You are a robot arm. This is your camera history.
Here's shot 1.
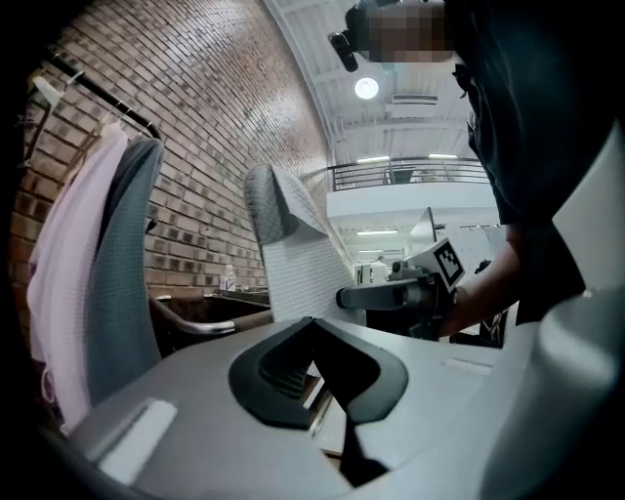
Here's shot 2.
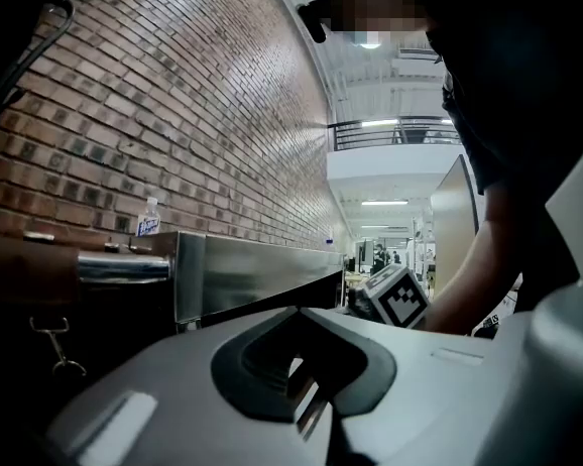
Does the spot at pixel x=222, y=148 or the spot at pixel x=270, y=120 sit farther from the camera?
the spot at pixel x=270, y=120
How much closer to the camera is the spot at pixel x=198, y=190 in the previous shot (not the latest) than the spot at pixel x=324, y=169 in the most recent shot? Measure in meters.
2.00 metres
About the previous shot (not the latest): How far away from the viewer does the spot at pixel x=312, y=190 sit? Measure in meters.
roughly 2.32 metres
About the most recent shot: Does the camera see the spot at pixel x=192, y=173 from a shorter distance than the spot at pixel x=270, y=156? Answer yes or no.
yes
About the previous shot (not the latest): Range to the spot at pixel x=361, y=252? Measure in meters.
roughly 5.57 metres
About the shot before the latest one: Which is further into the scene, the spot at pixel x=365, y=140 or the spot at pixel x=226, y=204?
the spot at pixel x=365, y=140
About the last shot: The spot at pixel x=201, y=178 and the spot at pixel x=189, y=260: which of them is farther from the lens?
the spot at pixel x=201, y=178
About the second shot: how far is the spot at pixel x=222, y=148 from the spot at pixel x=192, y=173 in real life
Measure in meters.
roughly 0.23 metres
